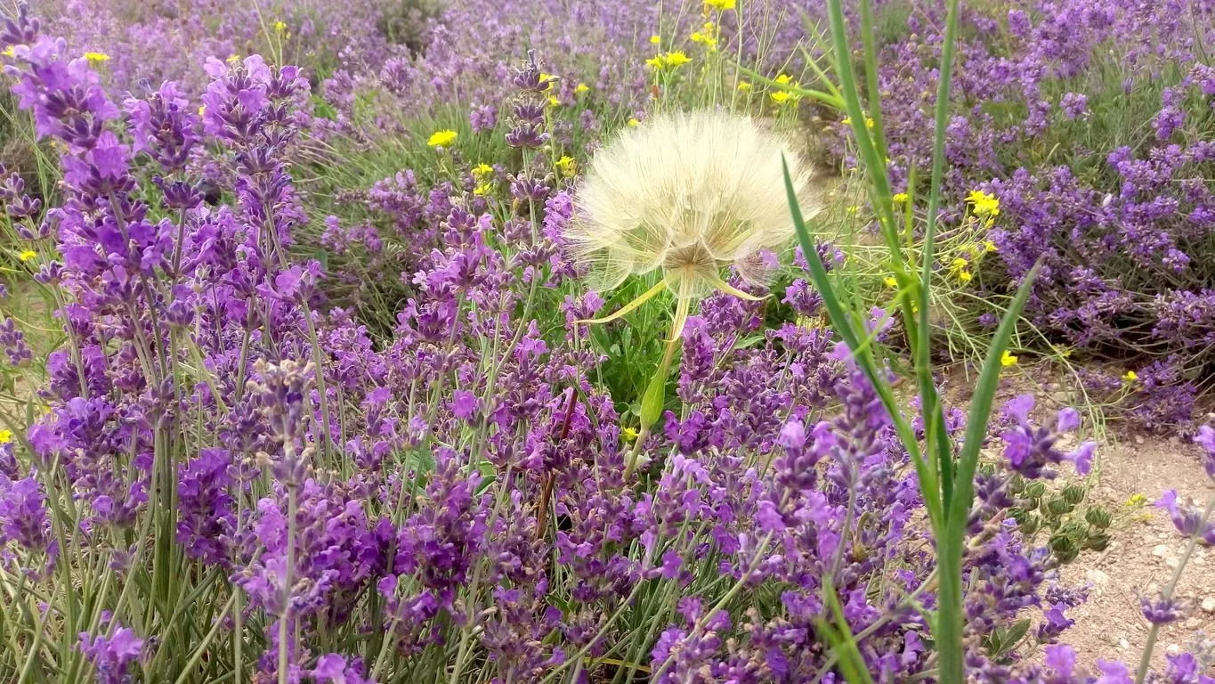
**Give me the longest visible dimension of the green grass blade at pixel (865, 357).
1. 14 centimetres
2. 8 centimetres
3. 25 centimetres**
2.

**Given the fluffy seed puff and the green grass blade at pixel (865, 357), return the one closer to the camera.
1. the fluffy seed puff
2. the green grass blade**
2.

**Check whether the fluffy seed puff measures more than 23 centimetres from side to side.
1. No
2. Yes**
1.

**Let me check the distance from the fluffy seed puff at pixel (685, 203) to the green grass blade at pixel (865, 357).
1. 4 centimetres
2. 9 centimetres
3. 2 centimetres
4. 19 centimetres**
4.

